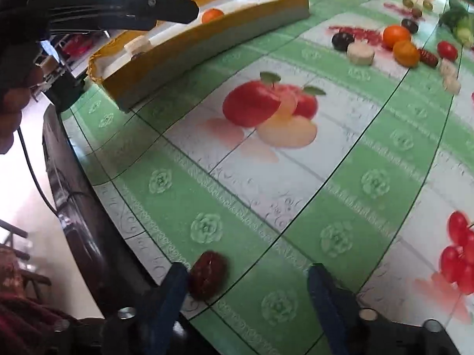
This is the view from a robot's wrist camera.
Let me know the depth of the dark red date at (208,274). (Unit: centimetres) 13.1 centimetres.
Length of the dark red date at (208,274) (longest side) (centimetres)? 3.2 centimetres.
